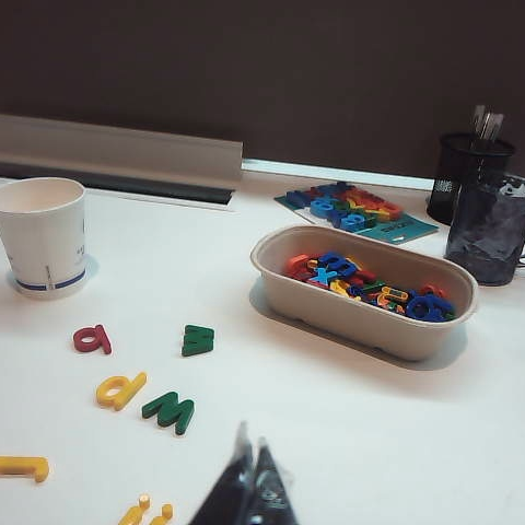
Suppose the dark mug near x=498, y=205 is dragged straight away from the paper cup. Which way does it move in the camera's view, right or left?
Answer: Right.
In a per-half count of items, which half's total, right or left, does the dark mug not add to?
Answer: Left.
If the robot turned its wrist camera as little as possible so that the paper cup just slipped out of view, would it turn right or left?
Answer: Right.
